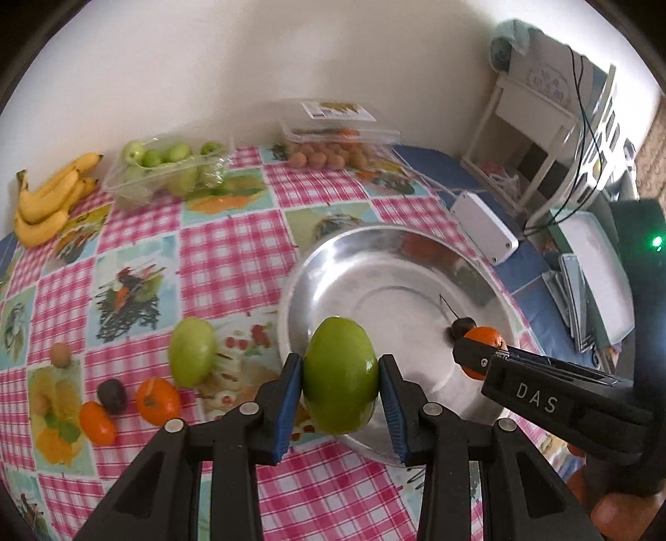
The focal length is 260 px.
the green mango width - 0.03 m
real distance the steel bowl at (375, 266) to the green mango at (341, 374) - 0.18 m
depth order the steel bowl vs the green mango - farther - the steel bowl
